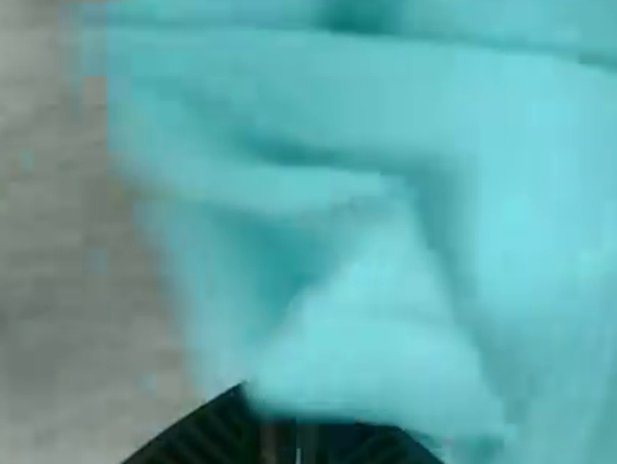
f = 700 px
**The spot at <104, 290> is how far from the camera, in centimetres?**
~13.8 centimetres

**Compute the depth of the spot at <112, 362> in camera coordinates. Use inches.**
~5.7 inches

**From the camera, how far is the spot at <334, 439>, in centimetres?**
~11.2 centimetres

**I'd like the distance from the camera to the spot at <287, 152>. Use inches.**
~4.7 inches

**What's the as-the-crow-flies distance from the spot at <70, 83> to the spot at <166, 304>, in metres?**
~0.044 metres

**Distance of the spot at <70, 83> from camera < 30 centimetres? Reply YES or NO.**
YES

